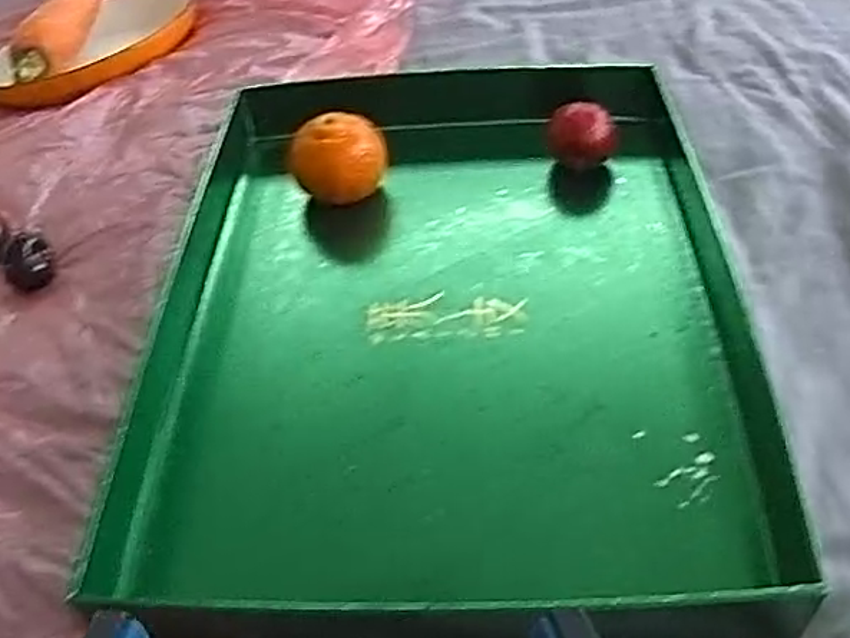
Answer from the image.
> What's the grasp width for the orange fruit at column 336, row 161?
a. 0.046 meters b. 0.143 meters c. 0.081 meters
a
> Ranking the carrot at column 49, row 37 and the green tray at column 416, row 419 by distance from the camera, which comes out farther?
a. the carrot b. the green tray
a
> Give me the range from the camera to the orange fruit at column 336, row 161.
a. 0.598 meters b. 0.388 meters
b
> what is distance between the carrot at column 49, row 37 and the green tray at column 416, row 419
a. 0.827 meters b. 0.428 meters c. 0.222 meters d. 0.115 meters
b
